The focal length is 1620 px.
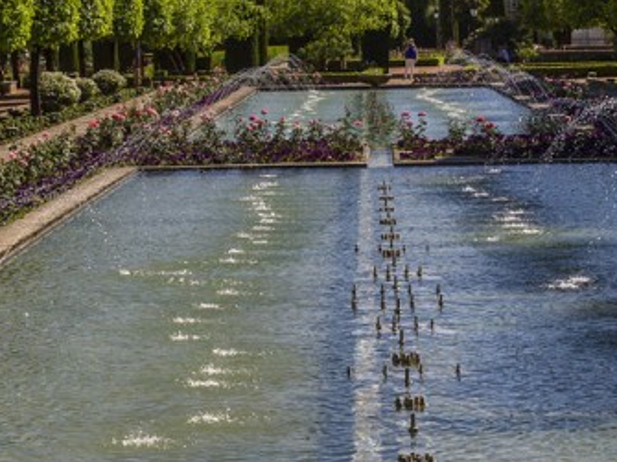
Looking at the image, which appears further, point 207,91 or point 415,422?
point 207,91

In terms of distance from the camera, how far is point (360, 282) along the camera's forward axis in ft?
49.8

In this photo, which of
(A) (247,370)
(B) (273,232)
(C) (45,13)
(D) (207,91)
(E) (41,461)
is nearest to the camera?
(E) (41,461)

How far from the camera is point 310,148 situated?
91.2ft

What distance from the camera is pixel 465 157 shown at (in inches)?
1058

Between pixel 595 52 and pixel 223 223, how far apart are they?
60725 millimetres

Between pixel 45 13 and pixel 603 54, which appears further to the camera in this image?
pixel 603 54

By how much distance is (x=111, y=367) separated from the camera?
11.7 m

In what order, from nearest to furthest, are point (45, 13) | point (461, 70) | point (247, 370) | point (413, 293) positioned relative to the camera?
point (247, 370), point (413, 293), point (45, 13), point (461, 70)

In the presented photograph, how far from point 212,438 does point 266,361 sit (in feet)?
7.19

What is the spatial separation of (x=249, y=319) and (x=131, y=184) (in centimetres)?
1247

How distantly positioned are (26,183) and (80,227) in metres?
2.92

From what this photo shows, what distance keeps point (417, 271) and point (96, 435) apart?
6401 mm

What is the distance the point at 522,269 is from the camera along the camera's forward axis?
15690 mm

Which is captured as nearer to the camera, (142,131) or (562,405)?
(562,405)

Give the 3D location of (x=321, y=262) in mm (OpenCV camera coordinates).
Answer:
(134, 322, 16634)

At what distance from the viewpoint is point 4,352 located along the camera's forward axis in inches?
492

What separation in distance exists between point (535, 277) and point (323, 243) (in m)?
3.37

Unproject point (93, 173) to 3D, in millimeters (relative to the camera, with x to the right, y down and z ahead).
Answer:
(-3438, -911, 26061)

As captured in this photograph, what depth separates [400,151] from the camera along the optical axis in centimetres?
2790

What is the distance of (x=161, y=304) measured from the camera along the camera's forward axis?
1430 cm

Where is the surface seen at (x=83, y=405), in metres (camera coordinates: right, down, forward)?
(-1.46, 1.14, 10.59)

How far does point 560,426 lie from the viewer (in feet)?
31.8
